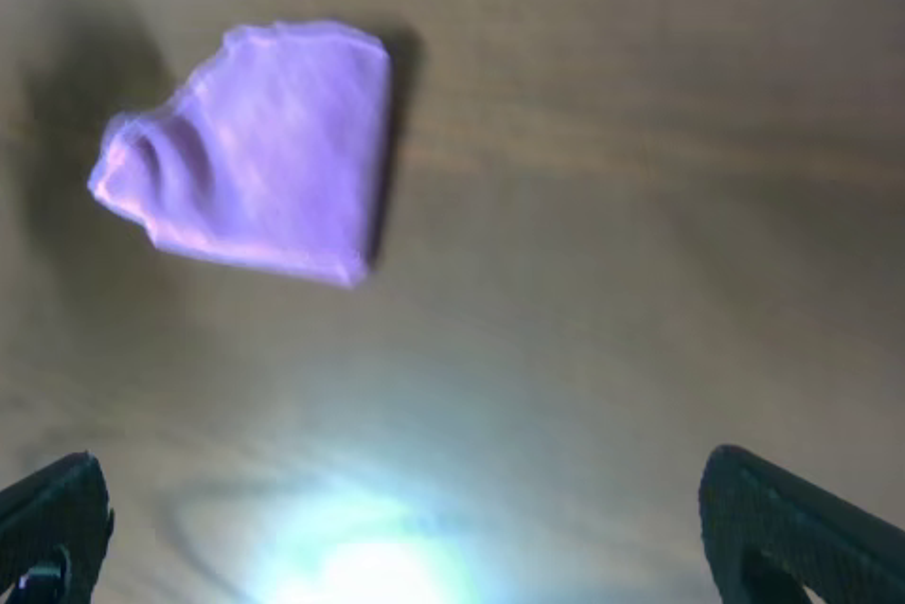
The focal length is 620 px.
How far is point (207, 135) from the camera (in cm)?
35.5
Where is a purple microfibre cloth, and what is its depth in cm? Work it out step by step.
Location: (239, 171)
Endpoints: (222, 262), (266, 26)
Apparent size = √((266 − 222)² + (262 − 26)²) = 240 px
Physical size ≈ 13.8 cm
Depth = focal length × physical size ÷ apparent size = 620 × 13.8 ÷ 240 = 35.6 cm
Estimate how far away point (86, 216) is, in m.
0.420
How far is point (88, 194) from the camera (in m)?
0.424
